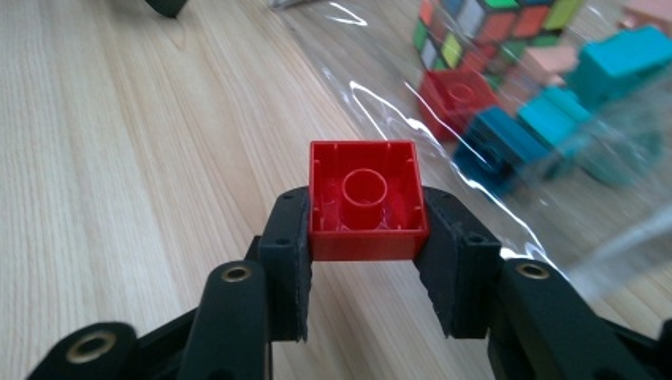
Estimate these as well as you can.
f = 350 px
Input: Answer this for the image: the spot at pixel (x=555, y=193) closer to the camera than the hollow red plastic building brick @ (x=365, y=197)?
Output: no
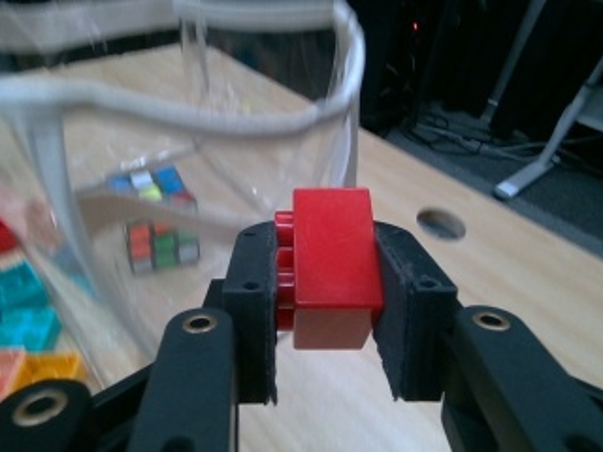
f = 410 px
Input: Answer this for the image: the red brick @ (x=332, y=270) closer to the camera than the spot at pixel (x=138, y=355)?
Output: yes
